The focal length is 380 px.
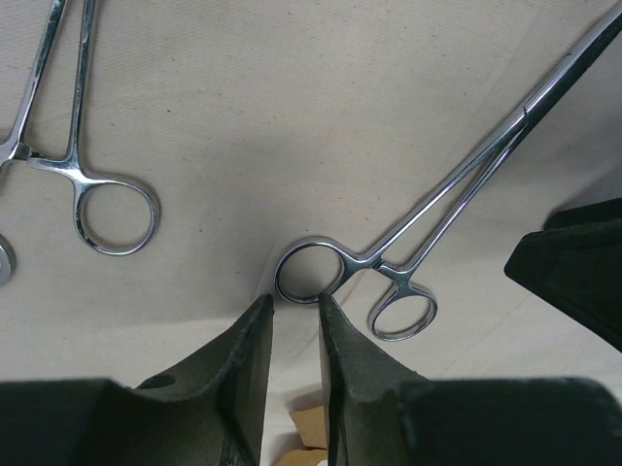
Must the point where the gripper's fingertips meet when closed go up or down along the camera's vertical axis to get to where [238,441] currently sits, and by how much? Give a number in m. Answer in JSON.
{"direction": "down", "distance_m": 0.021}

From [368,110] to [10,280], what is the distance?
0.422 feet

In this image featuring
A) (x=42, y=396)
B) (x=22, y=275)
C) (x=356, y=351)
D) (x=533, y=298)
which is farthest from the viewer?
(x=533, y=298)

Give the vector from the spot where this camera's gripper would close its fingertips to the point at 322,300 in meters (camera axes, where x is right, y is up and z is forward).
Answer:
(0.010, 0.001, -0.010)

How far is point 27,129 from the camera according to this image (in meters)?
0.101

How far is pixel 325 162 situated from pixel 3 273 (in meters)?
0.110

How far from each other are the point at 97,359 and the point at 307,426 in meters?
0.102

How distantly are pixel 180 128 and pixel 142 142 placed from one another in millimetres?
12

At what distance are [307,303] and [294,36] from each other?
9.4 centimetres

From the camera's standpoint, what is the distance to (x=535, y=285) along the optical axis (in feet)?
0.356

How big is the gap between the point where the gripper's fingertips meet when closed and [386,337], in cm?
4.8

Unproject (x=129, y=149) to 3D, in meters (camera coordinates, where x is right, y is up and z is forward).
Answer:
(-0.054, 0.025, 0.108)

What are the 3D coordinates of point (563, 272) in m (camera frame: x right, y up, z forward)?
(0.068, -0.010, 0.103)

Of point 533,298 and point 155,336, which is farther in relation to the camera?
point 533,298

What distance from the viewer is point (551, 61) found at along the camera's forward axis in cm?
11.3

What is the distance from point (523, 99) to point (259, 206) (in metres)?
0.091

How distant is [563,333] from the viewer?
0.187 metres

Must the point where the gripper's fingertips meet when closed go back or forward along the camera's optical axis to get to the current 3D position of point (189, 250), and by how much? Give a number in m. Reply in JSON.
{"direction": "back", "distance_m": 0.019}

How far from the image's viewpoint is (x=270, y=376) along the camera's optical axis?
0.170m

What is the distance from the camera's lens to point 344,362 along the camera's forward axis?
0.269ft

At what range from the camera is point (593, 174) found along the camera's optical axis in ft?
0.453

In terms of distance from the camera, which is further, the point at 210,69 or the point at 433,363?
the point at 433,363

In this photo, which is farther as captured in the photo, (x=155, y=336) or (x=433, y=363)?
(x=433, y=363)

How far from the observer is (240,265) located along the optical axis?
13.6cm

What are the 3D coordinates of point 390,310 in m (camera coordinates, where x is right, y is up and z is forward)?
(0.031, -0.031, 0.160)

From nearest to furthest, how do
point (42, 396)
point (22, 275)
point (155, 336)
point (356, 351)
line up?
point (42, 396), point (356, 351), point (22, 275), point (155, 336)

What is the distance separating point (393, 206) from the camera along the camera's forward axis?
0.133 m
